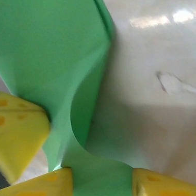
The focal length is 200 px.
How far apart are the fingertips and the green paper located at (55, 42) in inches?
Roughly 2.7 in
